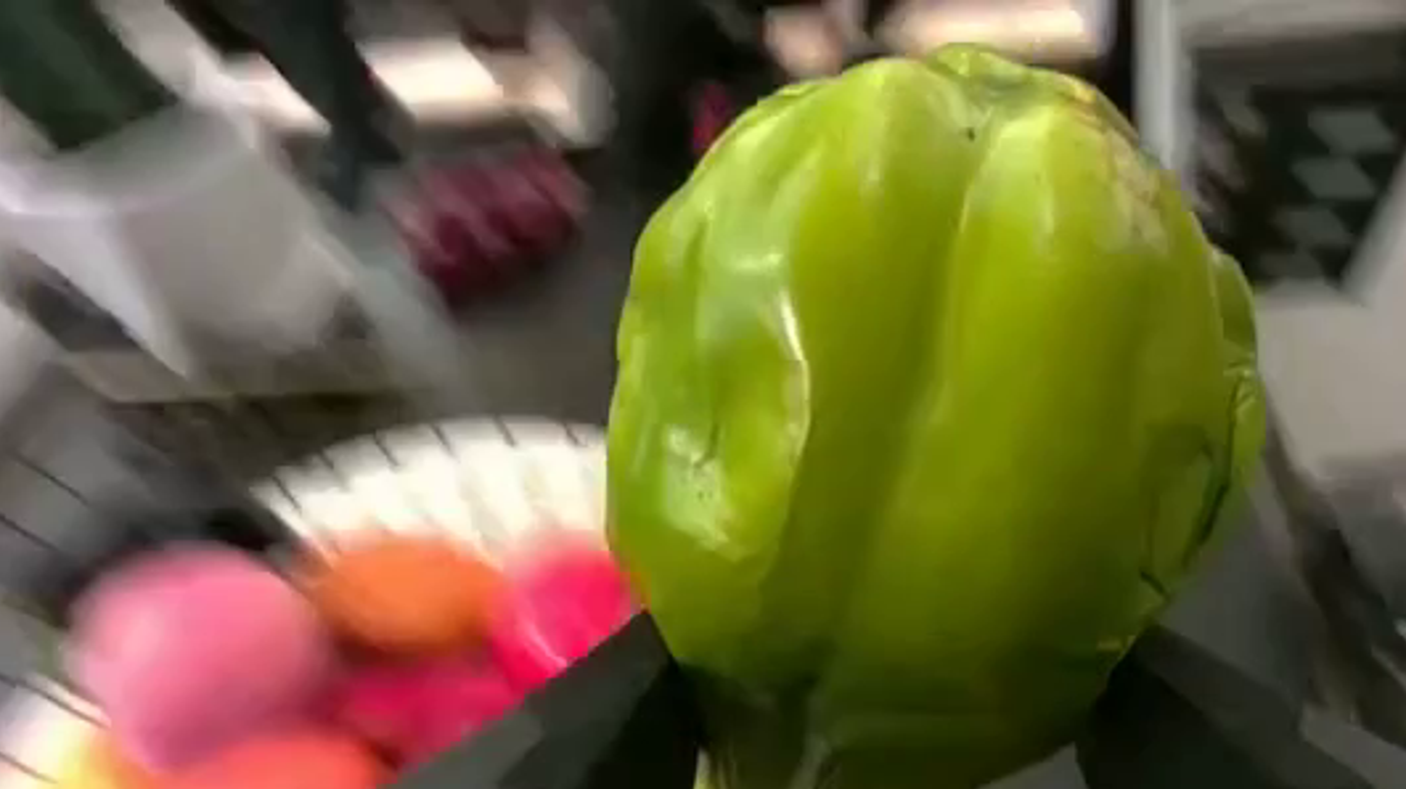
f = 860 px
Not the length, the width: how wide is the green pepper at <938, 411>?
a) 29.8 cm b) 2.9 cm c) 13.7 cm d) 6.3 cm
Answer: d
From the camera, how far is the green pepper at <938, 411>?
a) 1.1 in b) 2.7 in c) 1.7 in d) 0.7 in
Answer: b
